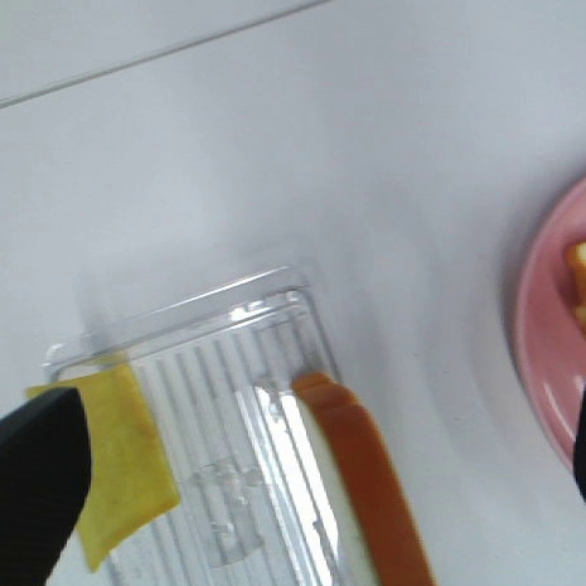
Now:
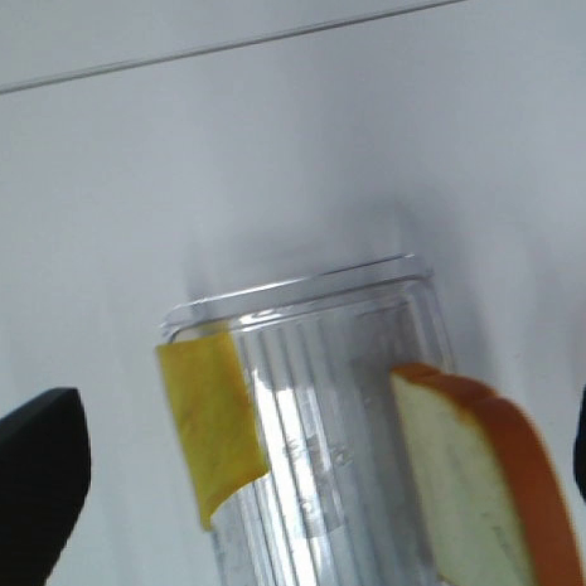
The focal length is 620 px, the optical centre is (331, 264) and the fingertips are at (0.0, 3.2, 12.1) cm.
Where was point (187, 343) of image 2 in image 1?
[78, 379]
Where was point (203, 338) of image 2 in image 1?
[99, 372]
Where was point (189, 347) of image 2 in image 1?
[82, 382]
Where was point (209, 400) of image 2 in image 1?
[109, 435]
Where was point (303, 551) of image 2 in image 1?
[221, 578]
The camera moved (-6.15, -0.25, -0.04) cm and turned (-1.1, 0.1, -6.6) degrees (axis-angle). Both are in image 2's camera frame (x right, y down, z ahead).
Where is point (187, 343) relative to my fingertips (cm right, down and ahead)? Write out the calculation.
Match in image 1: (78, 379)
Lens distortion: small
With the camera's turn undone = (78, 379) rotated by (1.1, -0.1, 6.6) degrees = (67, 337)
Parallax in x = 67 - 187 = -120 px
Pixels from centre = 67 - 331 = -264 px
Depth = (focal length * move right - pixels from centre * move ahead) / parallax = (620 * (-6.15) - (-264) * (-0.04)) / (-120) = (-3813 - 10.56) / (-120) = -3823.56 / (-120) = 31.9 cm
Right of the camera = (x - centre x) * depth / focal length = (187 - 331) * 31.9 / 620 = -7.4 cm
Down from the camera = (y - centre y) * depth / focal length = (343 - 264) * 31.9 / 620 = 4.1 cm
From the fingertips = (right, down, depth) - fingertips = (-7.4, 4.1, 31.9) - (0.0, 3.2, 12.1) = (-7.4, 0.9, 19.8) cm
Between the fingers? no
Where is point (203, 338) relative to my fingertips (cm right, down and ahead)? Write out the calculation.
Match in image 1: (99, 372)
Lens distortion: small
With the camera's turn undone = (99, 372) rotated by (1.1, -0.1, 6.6) degrees = (88, 333)
Parallax in x = 88 - 203 = -115 px
Pixels from centre = 88 - 331 = -243 px
Depth = (focal length * move right - pixels from centre * move ahead) / parallax = (620 * (-6.15) - (-243) * (-0.04)) / (-115) = (-3813 - 9.72) / (-115) = -3822.72 / (-115) = 33.2 cm
Right of the camera = (x - centre x) * depth / focal length = (203 - 331) * 33.2 / 620 = -6.9 cm
Down from the camera = (y - centre y) * depth / focal length = (338 - 264) * 33.2 / 620 = 4.0 cm
From the fingertips = (right, down, depth) - fingertips = (-6.9, 4.0, 33.2) - (0.0, 3.2, 12.1) = (-6.9, 0.8, 21.1) cm
Between the fingers? no
